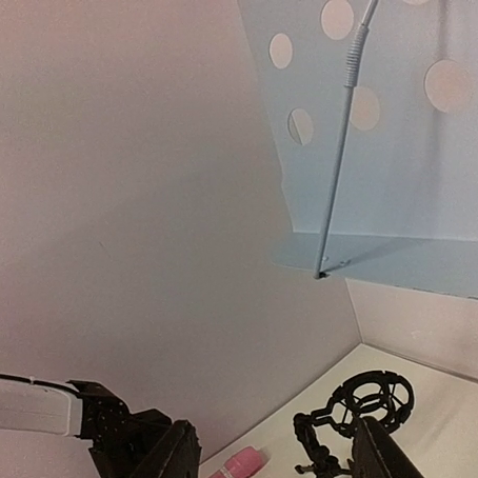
the perforated tray at (x=474, y=158) observed depth (millimetres) = 114
vertical error from the tool axis to the perforated tray at (x=474, y=158), wrist view (millimetres) = 68 up
the perforated tray at (x=474, y=158) left-right relation to gripper = right
